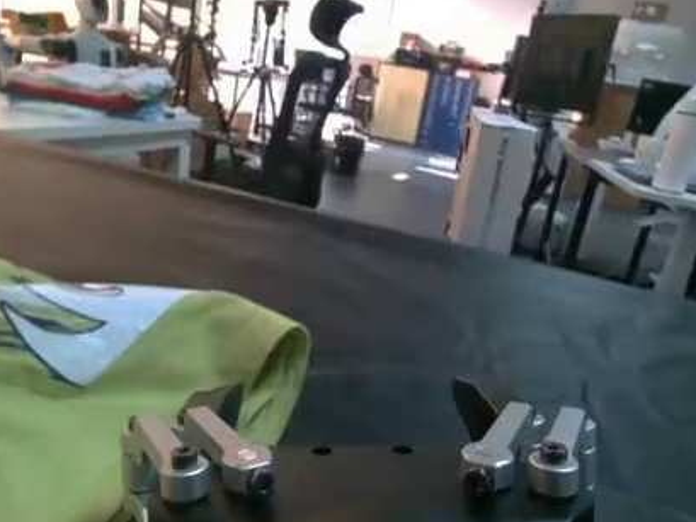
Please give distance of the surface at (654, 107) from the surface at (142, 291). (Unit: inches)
Around 149.9 in
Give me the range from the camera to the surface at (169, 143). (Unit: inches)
Around 48.4 in
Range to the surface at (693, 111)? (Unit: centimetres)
Around 118.0 cm
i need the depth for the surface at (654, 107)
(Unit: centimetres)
Around 340.3 cm
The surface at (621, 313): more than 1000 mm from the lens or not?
No
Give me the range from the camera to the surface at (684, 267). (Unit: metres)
Around 1.330 m
